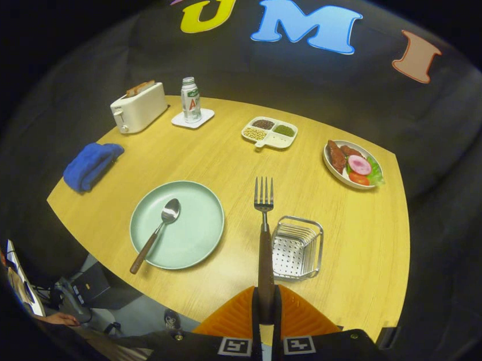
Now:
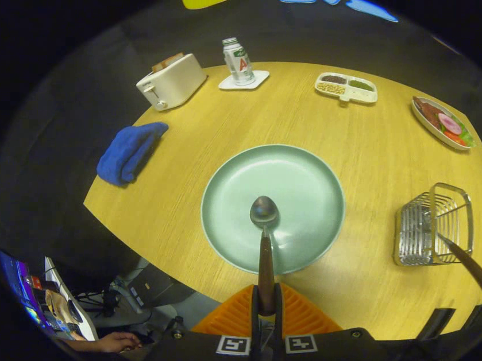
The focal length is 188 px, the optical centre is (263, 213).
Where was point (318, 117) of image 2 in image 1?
[232, 161]
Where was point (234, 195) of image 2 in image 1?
[154, 215]
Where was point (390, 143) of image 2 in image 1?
[285, 185]
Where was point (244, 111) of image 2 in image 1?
[180, 148]
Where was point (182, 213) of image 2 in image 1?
[118, 223]
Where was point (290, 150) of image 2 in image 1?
[198, 187]
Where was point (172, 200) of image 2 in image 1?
[113, 212]
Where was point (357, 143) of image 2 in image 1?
[254, 184]
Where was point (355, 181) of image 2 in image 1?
[241, 213]
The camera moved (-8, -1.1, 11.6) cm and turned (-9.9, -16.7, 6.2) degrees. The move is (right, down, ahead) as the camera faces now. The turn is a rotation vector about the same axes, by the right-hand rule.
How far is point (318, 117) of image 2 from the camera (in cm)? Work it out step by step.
In image 1: (232, 161)
Lens distortion: too large to triangulate
Estimated depth ≈ 32.5 cm
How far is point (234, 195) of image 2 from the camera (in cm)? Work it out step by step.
In image 1: (154, 215)
Lens distortion: too large to triangulate
Estimated depth ≈ 29.5 cm
